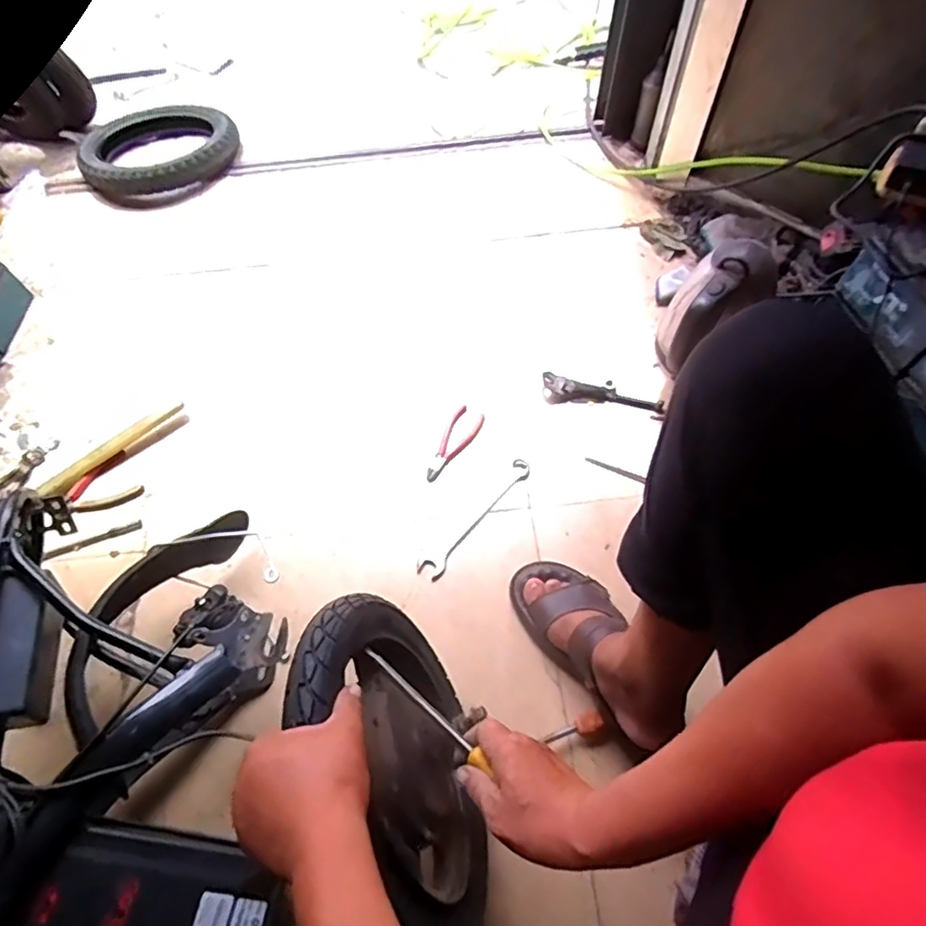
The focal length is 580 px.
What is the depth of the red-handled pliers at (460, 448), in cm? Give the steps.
Edge pixels: (467, 407), (426, 480)
Real size across the line of sight ≈ 13.6 cm
Apparent size = √((467 − 426)² + (480 − 407)²) = 84 px
Depth = focal length × real size / apparent size = 580 × 13.6 / 84 = 93.9 cm
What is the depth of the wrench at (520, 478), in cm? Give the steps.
Edge pixels: (526, 461), (417, 574)
Real size across the line of sight ≈ 24.0 cm
Apparent size = √((526 − 417)² + (574 − 461)²) = 157 px
Depth = focal length × real size / apparent size = 580 × 24.0 / 157 = 88.7 cm
